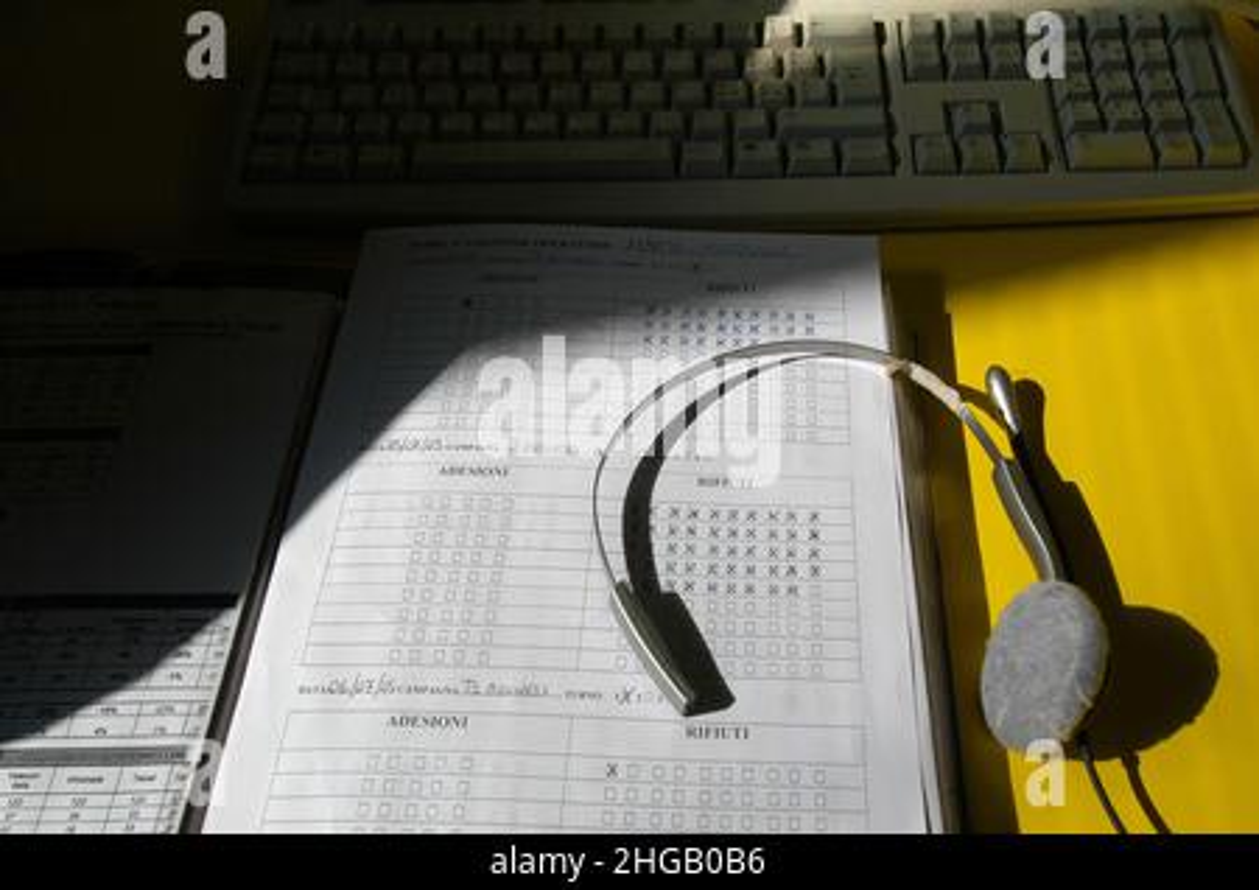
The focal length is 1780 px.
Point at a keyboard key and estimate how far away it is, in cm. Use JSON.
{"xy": [544, 160], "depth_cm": 67.7}
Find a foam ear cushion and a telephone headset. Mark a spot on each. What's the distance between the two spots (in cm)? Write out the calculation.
Foam ear cushion: pixel (1044, 664), depth ≈ 54.3 cm
Telephone headset: pixel (1025, 636), depth ≈ 55.2 cm
Difference across the image ≈ 0.9 cm
Depth difference = 55.2 - 54.3 = 0.9 cm
Straight-line distance = sqrt(difference across the image^2 + depth difference^2) = sqrt(0.9^2 + 0.9^2) = 1.3 cm
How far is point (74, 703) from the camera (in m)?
0.56
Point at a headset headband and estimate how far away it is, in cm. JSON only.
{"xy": [664, 608], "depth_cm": 57.7}
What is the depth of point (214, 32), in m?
0.77
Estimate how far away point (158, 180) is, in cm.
71.8
